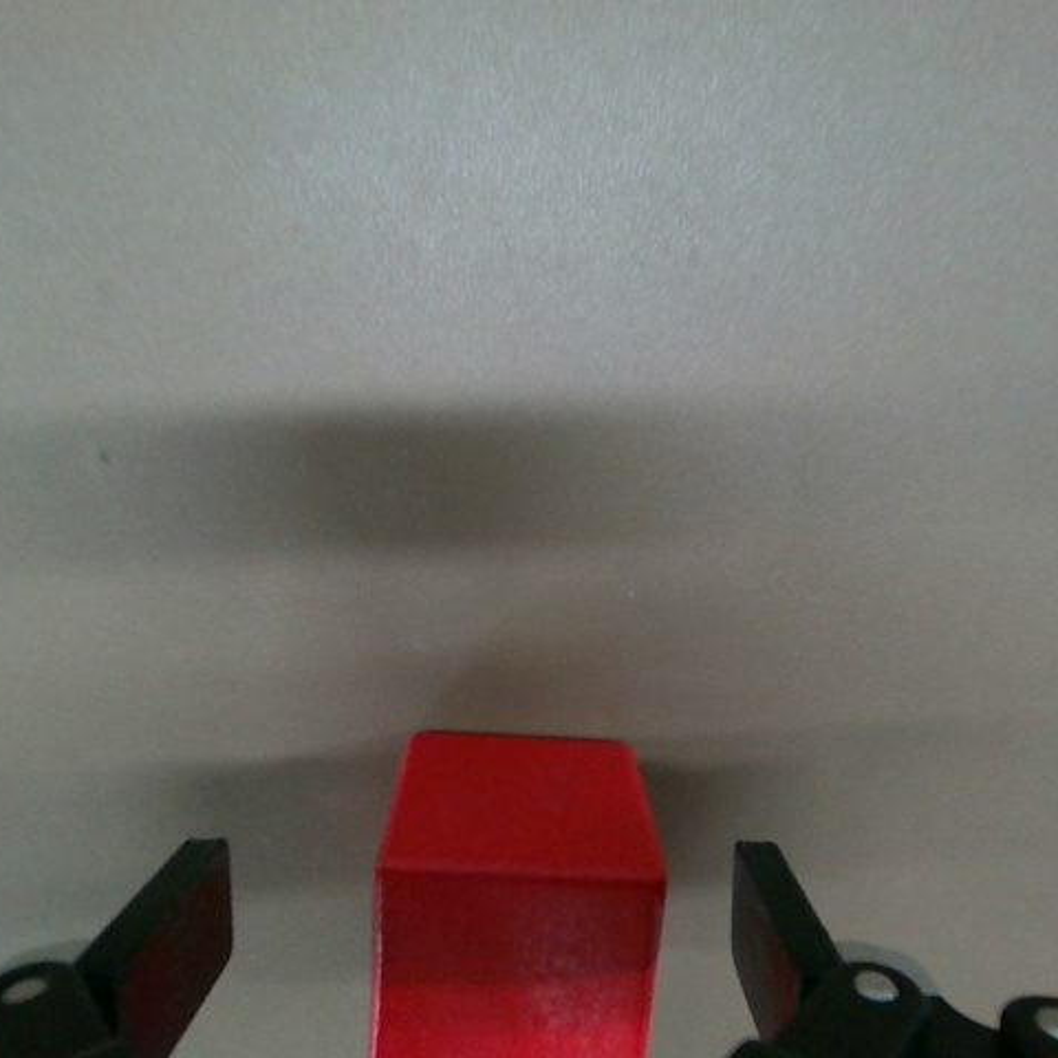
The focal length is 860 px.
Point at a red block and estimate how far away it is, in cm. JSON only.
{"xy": [519, 876], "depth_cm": 14.2}
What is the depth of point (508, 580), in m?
0.178
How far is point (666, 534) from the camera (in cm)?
17.7
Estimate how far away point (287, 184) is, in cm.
15.7
